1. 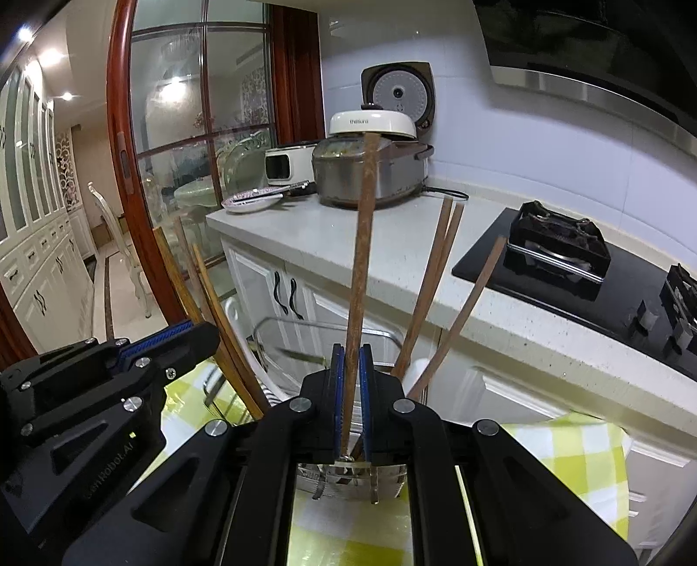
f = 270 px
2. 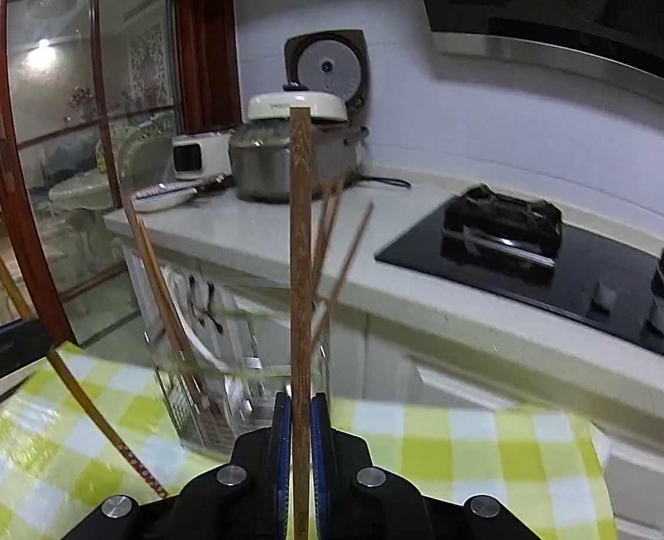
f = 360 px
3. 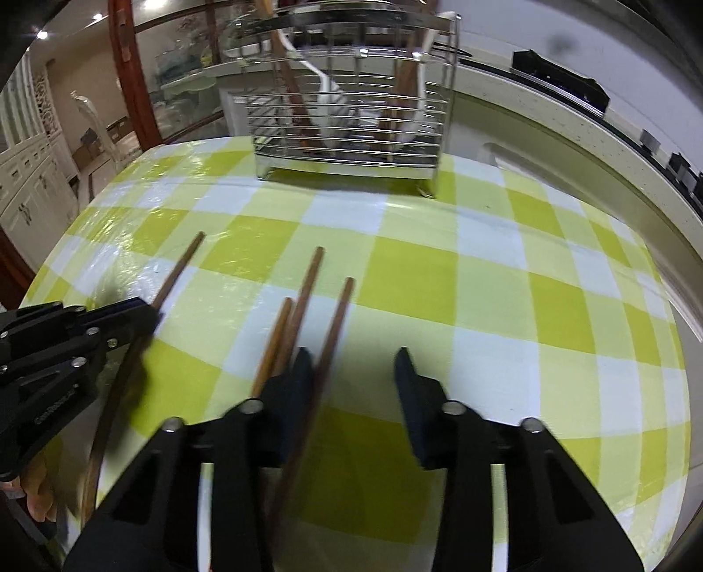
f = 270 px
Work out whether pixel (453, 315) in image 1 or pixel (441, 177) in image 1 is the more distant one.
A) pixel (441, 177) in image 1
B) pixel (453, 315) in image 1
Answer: A
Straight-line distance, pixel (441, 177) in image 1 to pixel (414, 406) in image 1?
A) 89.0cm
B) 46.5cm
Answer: A
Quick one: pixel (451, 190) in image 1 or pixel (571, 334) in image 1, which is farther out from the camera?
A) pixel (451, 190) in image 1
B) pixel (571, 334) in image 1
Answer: A
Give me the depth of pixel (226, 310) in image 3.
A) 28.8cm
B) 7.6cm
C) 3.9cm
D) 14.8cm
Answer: D
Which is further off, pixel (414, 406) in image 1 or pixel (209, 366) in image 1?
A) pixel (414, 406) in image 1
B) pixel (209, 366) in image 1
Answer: B
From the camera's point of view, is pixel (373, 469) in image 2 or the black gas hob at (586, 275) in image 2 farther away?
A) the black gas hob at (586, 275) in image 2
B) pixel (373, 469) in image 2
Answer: A
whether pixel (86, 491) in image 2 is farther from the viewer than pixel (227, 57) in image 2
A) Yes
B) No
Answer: B
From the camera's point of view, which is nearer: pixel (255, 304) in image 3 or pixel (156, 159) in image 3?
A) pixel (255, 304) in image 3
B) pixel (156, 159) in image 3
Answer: A
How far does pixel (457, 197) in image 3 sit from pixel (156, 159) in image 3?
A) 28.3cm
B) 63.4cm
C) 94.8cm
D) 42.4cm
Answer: D
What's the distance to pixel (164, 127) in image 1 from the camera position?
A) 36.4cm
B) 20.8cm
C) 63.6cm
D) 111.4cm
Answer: C
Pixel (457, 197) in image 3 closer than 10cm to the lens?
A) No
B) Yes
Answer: A
